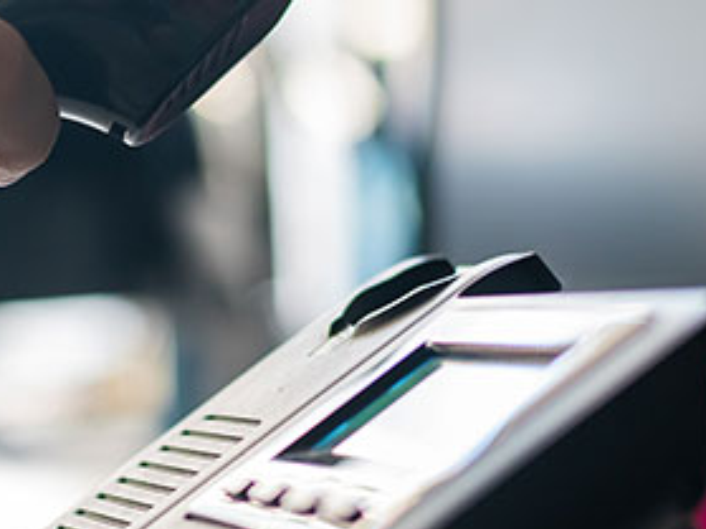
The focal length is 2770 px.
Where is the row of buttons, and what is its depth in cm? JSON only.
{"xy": [299, 499], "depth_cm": 52.1}
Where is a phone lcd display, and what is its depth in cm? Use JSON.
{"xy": [426, 413], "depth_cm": 53.8}
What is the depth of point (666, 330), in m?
0.49
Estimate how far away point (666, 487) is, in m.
0.48
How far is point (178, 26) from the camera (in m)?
0.62
